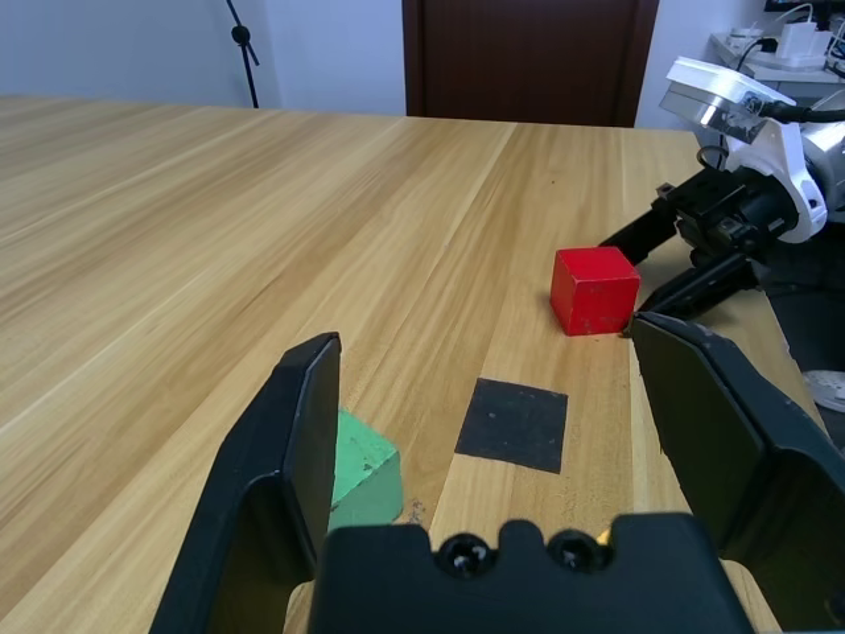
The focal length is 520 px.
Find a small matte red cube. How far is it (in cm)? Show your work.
Location: (594, 280)
Opposite edges: (551, 291), (637, 291)
Size in pixels = 637 - 551 = 86 px
Real size ≈ 5.3 cm
Depth = focal length * real size / size in pixels = 520 * 5.3 / 86 = 32.0 cm
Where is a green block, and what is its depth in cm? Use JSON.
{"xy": [367, 476], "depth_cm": 18.8}
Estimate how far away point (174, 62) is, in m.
1.613
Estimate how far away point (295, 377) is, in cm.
9.7
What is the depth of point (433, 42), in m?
1.799
